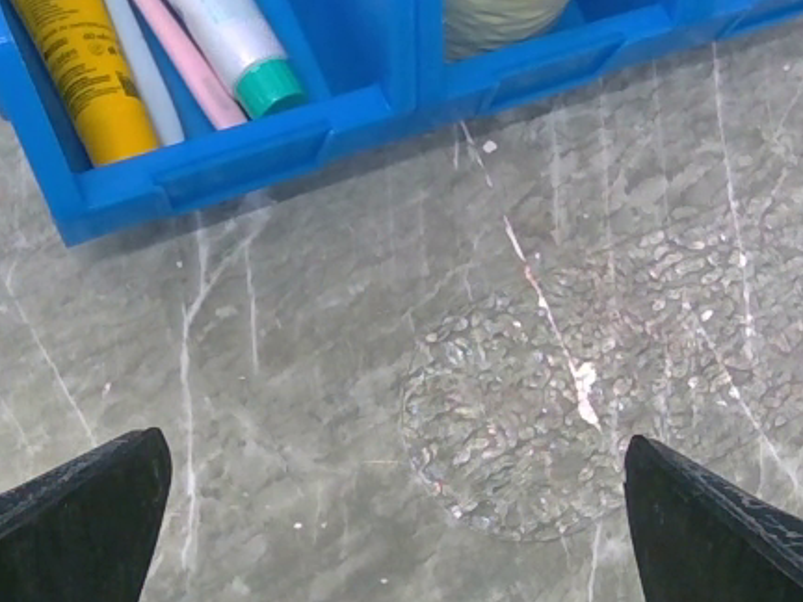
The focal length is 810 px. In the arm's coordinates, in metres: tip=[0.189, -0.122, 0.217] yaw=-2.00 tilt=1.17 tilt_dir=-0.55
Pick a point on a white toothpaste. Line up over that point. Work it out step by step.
White toothpaste: pixel (205, 0)
Spot straight below the gripper: (278, 518)
Gap right in the picture ≈ -0.049 m
Gap up in the picture ≈ 0.222 m
Picture right, in the arm's axes = (cos(yaw), sin(yaw)) = (cos(-2.00), sin(-2.00)) = (-0.416, -0.909)
Picture up, in the arm's axes = (-sin(yaw), cos(yaw)) = (0.909, -0.416)
Move = gap right · picture right + gap up · picture up = -0.049 · (-0.416, -0.909) + 0.222 · (0.909, -0.416) = (0.222, -0.048) m
New position = tip + move = (0.189, -0.122) + (0.222, -0.048) = (0.411, -0.170) m
Length of the move = √(0.222² + (-0.048)²) = 0.227 m
Already lined up (within 0.02 m)? 0.227 ≥ 0.02, so no
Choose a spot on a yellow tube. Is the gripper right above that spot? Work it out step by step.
Yellow tube: pixel (58, 28)
Spot straight below the gripper: (278, 518)
Gap right in the picture ≈ -0.106 m
Gap up in the picture ≈ 0.197 m
Picture right, in the arm's axes = (cos(yaw), sin(yaw)) = (cos(-2.00), sin(-2.00)) = (-0.416, -0.909)
Picture up, in the arm's axes = (-sin(yaw), cos(yaw)) = (0.909, -0.416)
Move = gap right · picture right + gap up · picture up = -0.106 · (-0.416, -0.909) + 0.197 · (0.909, -0.416) = (0.223, 0.014) m
New position = tip + move = (0.189, -0.122) + (0.223, 0.014) = (0.412, -0.108) m
Length of the move = √(0.223² + 0.014²) = 0.223 m
Lined up (within 0.02 m)? 0.223 ≥ 0.02, so no
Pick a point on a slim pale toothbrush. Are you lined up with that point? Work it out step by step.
Slim pale toothbrush: pixel (149, 75)
Spot straight below the gripper: (278, 518)
Gap right in the picture ≈ -0.070 m
Gap up in the picture ≈ 0.190 m
Picture right, in the arm's axes = (cos(yaw), sin(yaw)) = (cos(-2.00), sin(-2.00)) = (-0.416, -0.909)
Picture up, in the arm's axes = (-sin(yaw), cos(yaw)) = (0.909, -0.416)
Move = gap right · picture right + gap up · picture up = -0.070 · (-0.416, -0.909) + 0.190 · (0.909, -0.416) = (0.202, -0.015) m
New position = tip + move = (0.189, -0.122) + (0.202, -0.015) = (0.391, -0.137) m
Length of the move = √(0.202² + (-0.015)²) = 0.203 m
Lined up (within 0.02 m)? 0.203 ≥ 0.02, so no
